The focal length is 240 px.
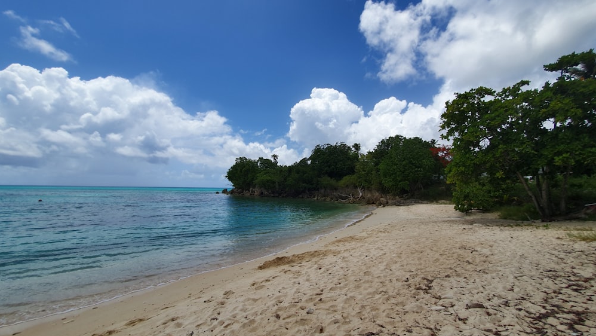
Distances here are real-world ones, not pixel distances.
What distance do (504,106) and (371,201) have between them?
3453 centimetres

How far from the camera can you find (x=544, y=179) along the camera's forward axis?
1361 centimetres

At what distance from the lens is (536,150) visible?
42.5 feet

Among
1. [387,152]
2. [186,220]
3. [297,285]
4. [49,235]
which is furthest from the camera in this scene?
[387,152]

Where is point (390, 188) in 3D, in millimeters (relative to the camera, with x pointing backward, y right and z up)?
(-44480, 16798, -3678)

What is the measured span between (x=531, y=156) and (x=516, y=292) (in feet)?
38.9

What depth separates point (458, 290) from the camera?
492 cm

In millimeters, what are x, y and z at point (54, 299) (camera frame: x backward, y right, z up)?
(-7149, -7120, -3835)

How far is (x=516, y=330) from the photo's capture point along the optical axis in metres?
3.49

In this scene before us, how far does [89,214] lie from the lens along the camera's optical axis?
94.0 feet

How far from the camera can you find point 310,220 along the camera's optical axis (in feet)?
80.2

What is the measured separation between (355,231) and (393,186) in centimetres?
2982

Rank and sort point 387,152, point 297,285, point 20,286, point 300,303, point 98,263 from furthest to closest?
1. point 387,152
2. point 98,263
3. point 20,286
4. point 297,285
5. point 300,303

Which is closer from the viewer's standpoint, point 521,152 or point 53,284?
point 53,284

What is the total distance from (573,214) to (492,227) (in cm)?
516

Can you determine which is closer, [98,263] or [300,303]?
[300,303]

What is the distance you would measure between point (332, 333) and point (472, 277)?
3887mm

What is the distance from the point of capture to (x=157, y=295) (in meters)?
7.26

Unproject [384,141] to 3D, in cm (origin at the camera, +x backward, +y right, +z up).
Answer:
(-5841, 2062, 628)

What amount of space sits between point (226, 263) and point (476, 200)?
19998 mm

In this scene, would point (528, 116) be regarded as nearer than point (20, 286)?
No

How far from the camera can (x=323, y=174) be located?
74.9 meters

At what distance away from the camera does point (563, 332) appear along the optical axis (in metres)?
3.34
